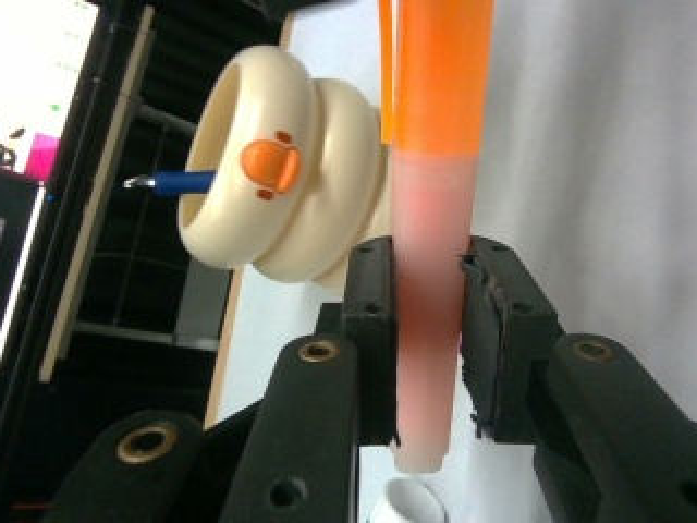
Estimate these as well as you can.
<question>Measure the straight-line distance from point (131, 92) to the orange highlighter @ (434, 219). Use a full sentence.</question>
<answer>A straight line from point (131, 92) to the orange highlighter @ (434, 219) would be 1.44 metres long.</answer>
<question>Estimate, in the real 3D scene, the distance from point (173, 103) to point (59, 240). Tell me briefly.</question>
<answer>Point (173, 103) and point (59, 240) sit about 1.26 metres from each other.</answer>
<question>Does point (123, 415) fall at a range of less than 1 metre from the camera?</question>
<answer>no</answer>
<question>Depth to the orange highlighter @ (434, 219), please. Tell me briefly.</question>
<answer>The orange highlighter @ (434, 219) sits 0.09 metres from the camera.</answer>
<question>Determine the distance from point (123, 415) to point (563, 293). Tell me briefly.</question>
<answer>distance from point (123, 415) to point (563, 293) is roughly 1.73 metres</answer>
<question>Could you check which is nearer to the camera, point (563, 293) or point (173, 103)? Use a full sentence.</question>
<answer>When point (563, 293) and point (173, 103) are compared by distance to the camera, the closer is point (563, 293).</answer>
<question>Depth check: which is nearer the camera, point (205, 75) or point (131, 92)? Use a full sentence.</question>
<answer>The nearer to the camera, of point (205, 75) and point (131, 92), is point (131, 92).</answer>
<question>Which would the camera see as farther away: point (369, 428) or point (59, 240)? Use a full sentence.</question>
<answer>In this photo, of point (369, 428) and point (59, 240), the more distant one is point (59, 240).</answer>
